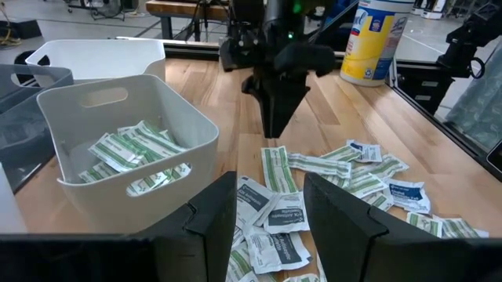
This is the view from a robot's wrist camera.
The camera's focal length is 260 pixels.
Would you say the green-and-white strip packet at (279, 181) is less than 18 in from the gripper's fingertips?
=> yes
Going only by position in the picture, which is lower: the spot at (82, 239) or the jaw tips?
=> the spot at (82, 239)
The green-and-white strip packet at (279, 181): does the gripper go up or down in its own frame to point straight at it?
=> down
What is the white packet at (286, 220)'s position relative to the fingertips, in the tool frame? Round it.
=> right by 1 in, then down by 4 in, then forward by 5 in
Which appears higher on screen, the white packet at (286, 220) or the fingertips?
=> the fingertips
